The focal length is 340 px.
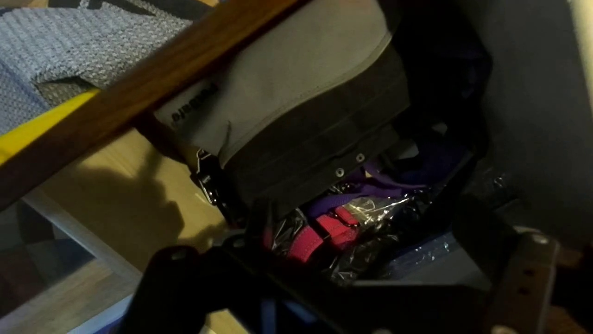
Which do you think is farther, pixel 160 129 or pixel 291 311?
pixel 160 129

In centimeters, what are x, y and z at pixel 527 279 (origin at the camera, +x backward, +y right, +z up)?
(-8.9, 6.0, -2.9)

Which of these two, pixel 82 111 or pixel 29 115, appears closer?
pixel 82 111

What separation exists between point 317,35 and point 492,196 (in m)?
0.265

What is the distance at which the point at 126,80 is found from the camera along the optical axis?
5.46 inches

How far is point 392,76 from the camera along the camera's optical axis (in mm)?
262

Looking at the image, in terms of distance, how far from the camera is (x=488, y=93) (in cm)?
28.0

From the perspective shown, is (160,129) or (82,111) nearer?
(82,111)

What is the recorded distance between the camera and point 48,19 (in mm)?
865

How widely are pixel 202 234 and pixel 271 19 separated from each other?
0.226 metres

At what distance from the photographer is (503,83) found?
25.0 centimetres

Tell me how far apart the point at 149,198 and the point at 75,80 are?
756 millimetres

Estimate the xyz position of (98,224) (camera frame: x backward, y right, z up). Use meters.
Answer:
(-0.210, -0.124, -0.034)

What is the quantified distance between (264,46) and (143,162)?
0.146 meters

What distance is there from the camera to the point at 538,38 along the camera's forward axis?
18.6cm

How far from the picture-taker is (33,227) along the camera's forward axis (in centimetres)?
121.6

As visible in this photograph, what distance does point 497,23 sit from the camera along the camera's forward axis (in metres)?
0.214
